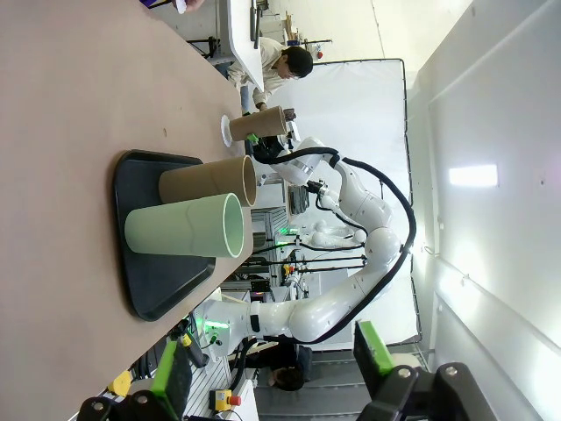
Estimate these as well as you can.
Prompt: Splitting the image down the middle and listing items per half, on which half's list, right or left, does the tray at (141, 284) not appear?
Response: right

Prompt: If this photo were printed and then turned round through a full circle, which side would the mint green cup be on, left or right?
Response: left

Prompt: If the photo were rotated 360 degrees, which side would the tray at (141, 284) end up on, right or left?
Response: left

Prompt: Within the frame, could more equal-width items be lined up side by side to the left of the mint green cup than to its right?
Response: no

